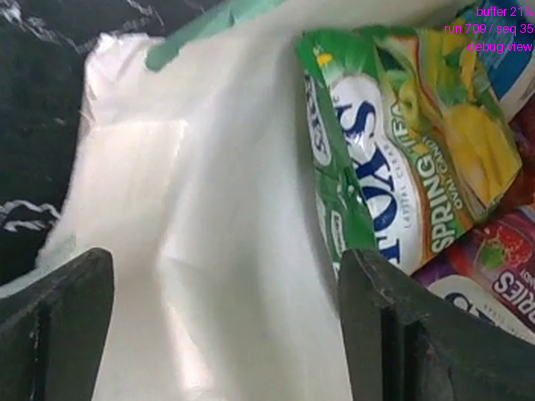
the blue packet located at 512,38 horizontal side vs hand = right
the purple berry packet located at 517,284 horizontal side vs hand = right
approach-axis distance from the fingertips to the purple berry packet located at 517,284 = 6.4 centimetres
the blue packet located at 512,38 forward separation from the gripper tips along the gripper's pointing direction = 16.0 centimetres
